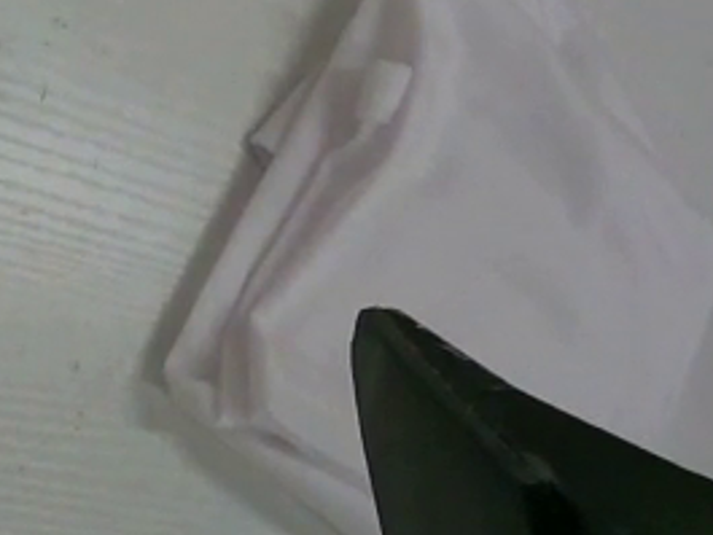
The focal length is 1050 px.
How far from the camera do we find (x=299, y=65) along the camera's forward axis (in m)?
0.272

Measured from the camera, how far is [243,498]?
260 mm

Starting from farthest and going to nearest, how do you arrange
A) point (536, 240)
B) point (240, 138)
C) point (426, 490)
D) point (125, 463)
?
point (536, 240) > point (240, 138) > point (125, 463) > point (426, 490)

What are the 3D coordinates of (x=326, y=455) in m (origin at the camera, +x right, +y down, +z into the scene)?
(-0.008, 0.046, 0.265)

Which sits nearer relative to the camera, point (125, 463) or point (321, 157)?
point (125, 463)

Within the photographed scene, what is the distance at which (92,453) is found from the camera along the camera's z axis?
0.748 ft

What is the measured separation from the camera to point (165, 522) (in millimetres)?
243

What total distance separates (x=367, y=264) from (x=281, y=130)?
0.041m

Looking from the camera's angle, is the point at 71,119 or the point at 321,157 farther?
the point at 321,157

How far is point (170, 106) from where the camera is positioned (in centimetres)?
24.2

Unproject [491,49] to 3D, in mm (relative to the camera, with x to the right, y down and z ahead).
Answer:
(35, -58, 290)

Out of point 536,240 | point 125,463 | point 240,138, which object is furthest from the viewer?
point 536,240

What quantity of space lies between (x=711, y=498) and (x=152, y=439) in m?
0.171

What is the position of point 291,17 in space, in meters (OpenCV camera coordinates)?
(-0.017, -0.064, 0.269)

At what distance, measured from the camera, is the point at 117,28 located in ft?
0.757

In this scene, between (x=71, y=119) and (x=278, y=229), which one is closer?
(x=71, y=119)

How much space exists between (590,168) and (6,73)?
0.174 m

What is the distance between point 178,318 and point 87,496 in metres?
0.046

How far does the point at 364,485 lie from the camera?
0.896 feet

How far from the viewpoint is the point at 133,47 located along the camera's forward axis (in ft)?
0.768

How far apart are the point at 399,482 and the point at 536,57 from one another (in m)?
0.199

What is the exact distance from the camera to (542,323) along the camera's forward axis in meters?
0.318

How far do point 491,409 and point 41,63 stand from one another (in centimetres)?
14.8
